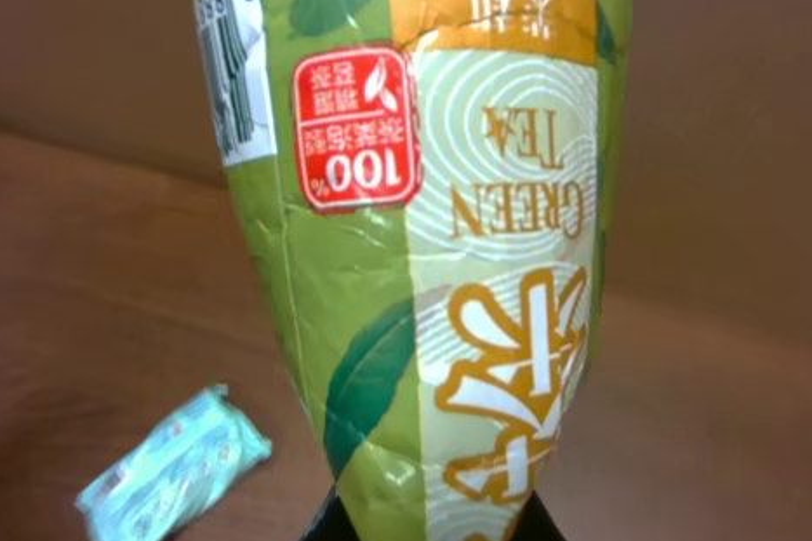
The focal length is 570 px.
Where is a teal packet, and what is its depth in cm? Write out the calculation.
Pixel: (166, 482)
Edges: (139, 447), (196, 515)
Span in pixels = √((196 − 139)² + (515 − 447)²) = 89 px
True span ≈ 6.7 cm
Depth = focal length × true span / span in pixels = 570 × 6.7 / 89 = 42.9 cm
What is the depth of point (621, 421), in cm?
46.8
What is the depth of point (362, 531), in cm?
6.1
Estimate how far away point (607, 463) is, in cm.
44.6
